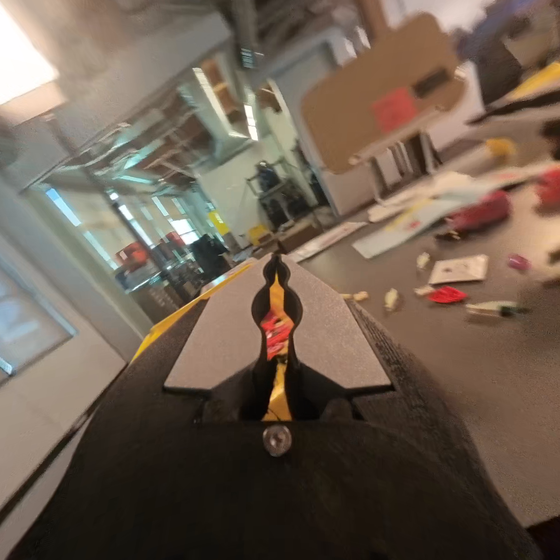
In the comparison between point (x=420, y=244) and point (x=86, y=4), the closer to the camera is point (x=420, y=244).
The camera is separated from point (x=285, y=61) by 3.5 metres.
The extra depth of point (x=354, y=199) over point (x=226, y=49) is 1.7 metres.
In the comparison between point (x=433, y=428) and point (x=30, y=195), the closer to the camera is point (x=433, y=428).
